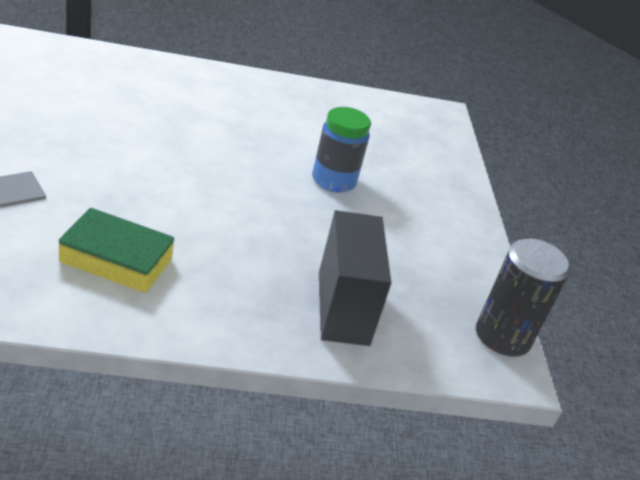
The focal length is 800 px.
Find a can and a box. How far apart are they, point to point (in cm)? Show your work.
Can: pixel (522, 297), depth ≈ 82.7 cm
Box: pixel (353, 278), depth ≈ 79.2 cm
Difference in the image plane ≈ 17.7 cm
Depth difference = 82.7 − 79.2 = 3.5 cm
Distance = √(difference in the image plane² + depth difference²) = √(17.7² + 3.5²) = 18.0 cm
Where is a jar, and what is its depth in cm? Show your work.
Location: (341, 149)
Edge pixels: (330, 190), (352, 108)
Size in the image = √((352 − 330)² + (190 − 108)²) = 85 px
True size ≈ 11.0 cm
Depth = focal length × true size / size in the image = 800 × 11.0 / 85 = 103.5 cm
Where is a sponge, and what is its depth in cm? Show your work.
Location: (116, 249)
Edge pixels: (66, 231), (165, 267)
Size in the image = √((165 − 66)² + (267 − 231)²) = 105 px
True size ≈ 11.1 cm
Depth = focal length × true size / size in the image = 800 × 11.1 / 105 = 84.6 cm
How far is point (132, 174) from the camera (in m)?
1.009
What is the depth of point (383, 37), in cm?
357.5
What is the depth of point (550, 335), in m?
2.221
